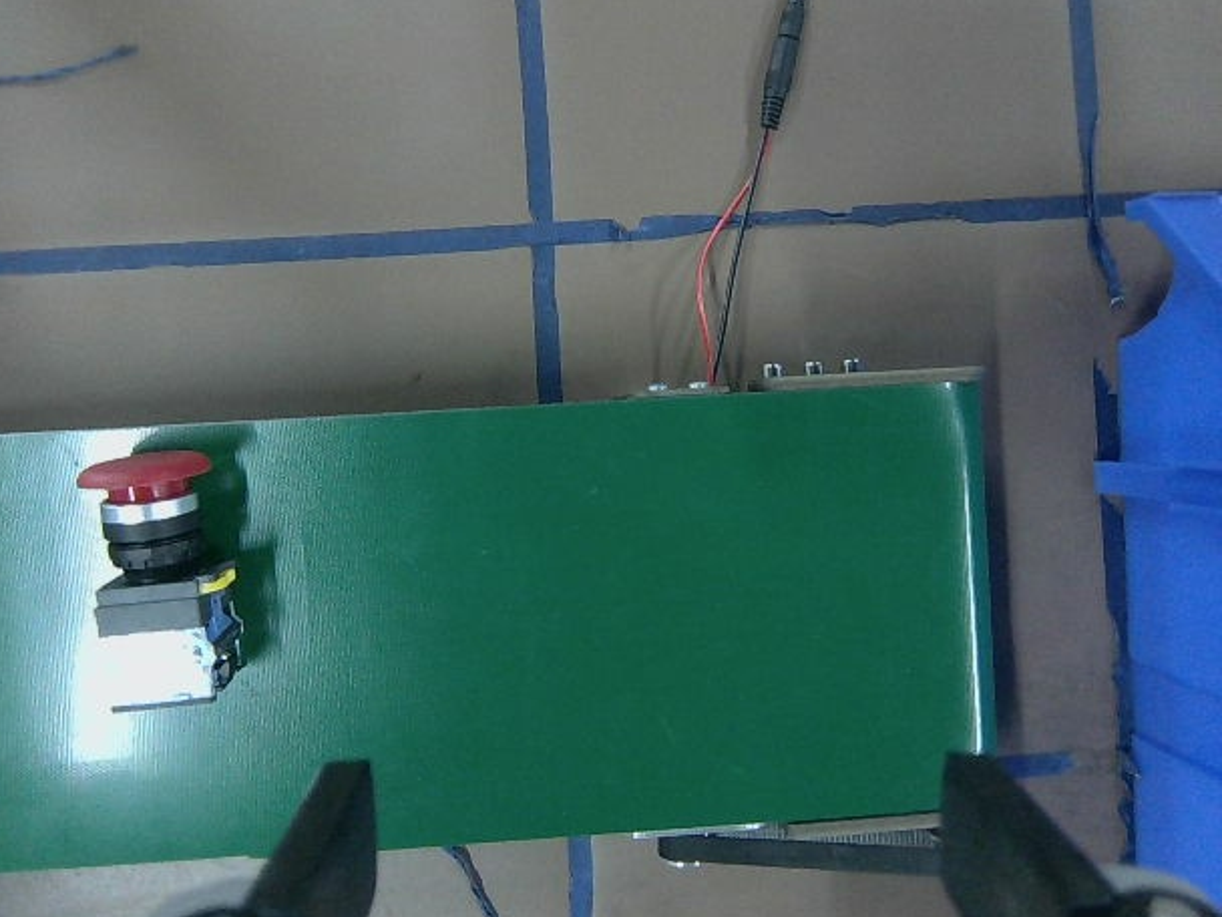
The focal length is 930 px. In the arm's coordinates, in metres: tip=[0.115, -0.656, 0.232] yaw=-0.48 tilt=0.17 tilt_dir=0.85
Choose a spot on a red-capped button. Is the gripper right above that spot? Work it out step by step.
Red-capped button: pixel (147, 477)
Where the gripper would land: (600, 634)
Gap right in the picture ≈ -0.147 m
Gap up in the picture ≈ 0.058 m
Picture right, in the arm's axes = (cos(yaw), sin(yaw)) = (cos(-0.48), sin(-0.48)) = (0.887, -0.462)
Picture up, in the arm's axes = (-sin(yaw), cos(yaw)) = (0.462, 0.887)
Move = gap right × picture right + gap up × picture up = -0.147 × (0.887, -0.462) + 0.058 × (0.462, 0.887) = (-0.104, 0.119) m
Target = tip + move = (0.115, -0.656) + (-0.104, 0.119) = (0.011, -0.537) m
Length of the move = √((-0.104)² + 0.119²) = 0.158 m
Lined up (within 0.02 m)? 0.158 ≥ 0.02, so no
